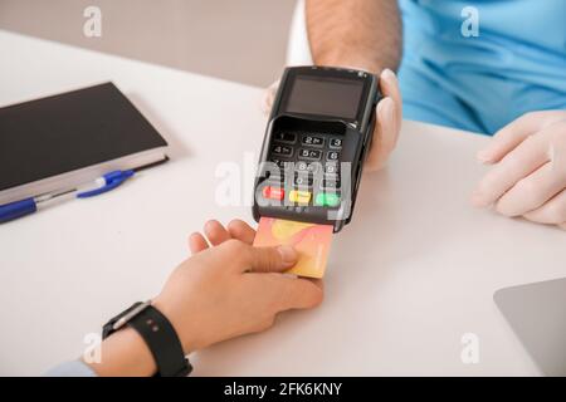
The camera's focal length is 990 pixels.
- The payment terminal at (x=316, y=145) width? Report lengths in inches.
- 3.3 inches
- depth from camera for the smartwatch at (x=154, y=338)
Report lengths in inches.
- 27.4 inches
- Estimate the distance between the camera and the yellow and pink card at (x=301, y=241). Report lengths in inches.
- 30.3 inches
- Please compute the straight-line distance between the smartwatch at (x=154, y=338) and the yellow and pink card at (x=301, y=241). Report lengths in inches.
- 5.7 inches
